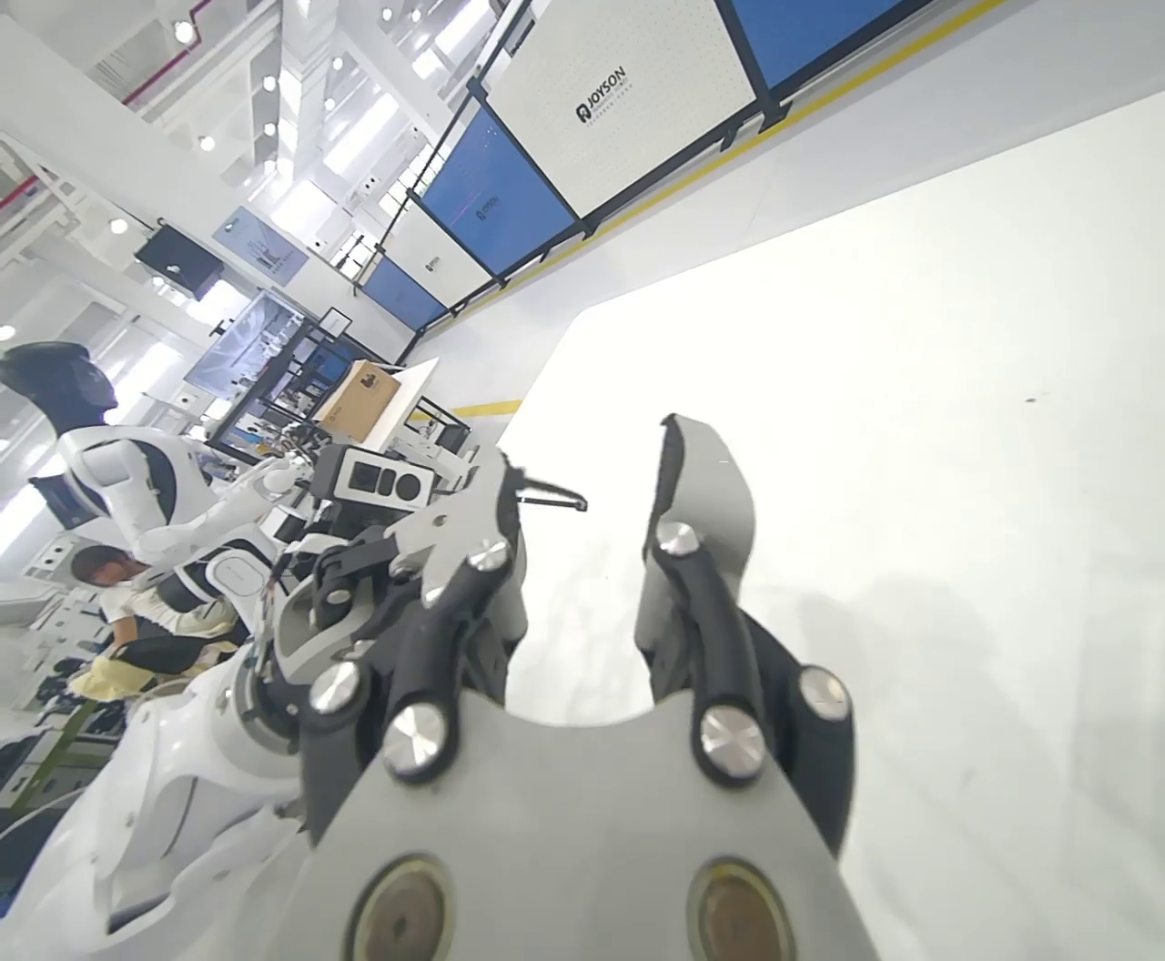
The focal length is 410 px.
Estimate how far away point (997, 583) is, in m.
0.186
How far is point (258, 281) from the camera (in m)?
3.993
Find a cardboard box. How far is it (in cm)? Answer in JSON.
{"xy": [366, 391], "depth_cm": 157.8}
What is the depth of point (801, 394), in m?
0.307
